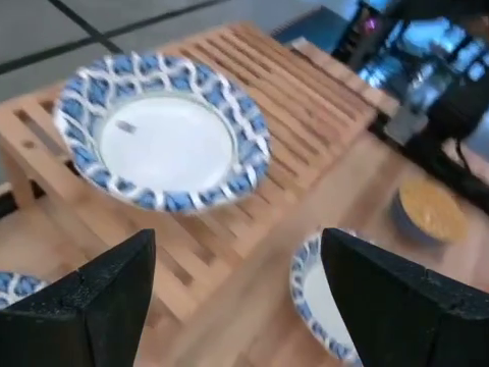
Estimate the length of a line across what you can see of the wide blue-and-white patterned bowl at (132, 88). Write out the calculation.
Actual span ~ 17.4 cm
Opposite edges: (56, 106), (269, 159)
Apparent span = sqrt((269 - 56)**2 + (159 - 106)**2) = 219 px
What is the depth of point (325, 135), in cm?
40.1
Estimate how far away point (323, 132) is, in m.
0.402
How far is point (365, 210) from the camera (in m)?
0.589
